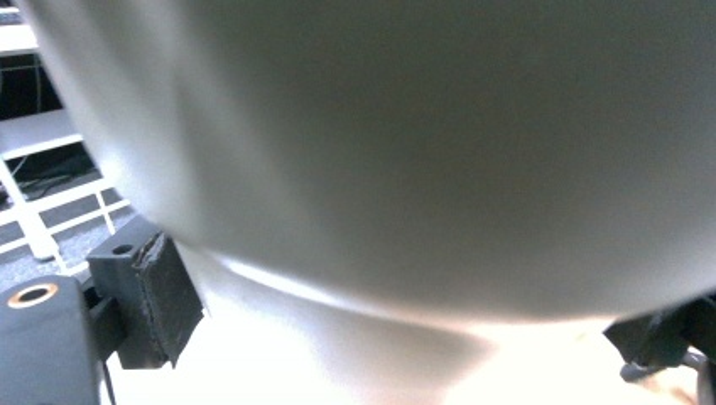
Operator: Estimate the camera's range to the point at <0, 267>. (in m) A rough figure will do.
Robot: 1.5
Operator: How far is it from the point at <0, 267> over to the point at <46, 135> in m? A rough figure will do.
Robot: 0.6
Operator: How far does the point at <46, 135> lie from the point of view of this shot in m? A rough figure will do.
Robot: 1.7
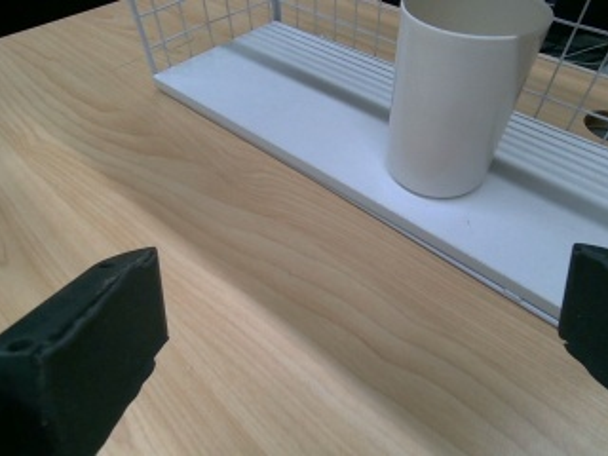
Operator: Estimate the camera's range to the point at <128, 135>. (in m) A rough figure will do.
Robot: 0.3
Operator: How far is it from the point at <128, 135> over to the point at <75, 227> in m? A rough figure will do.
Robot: 0.1
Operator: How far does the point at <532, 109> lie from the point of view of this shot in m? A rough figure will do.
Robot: 0.3
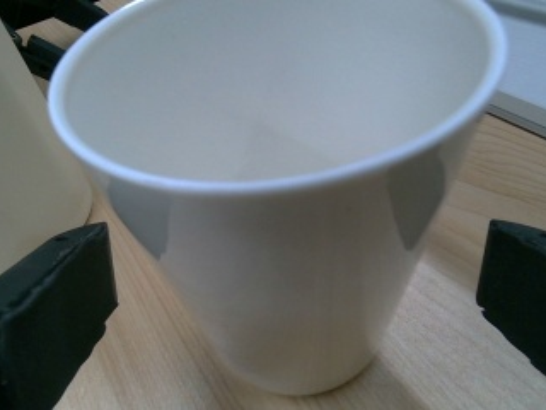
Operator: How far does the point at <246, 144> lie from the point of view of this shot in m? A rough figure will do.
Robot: 0.1
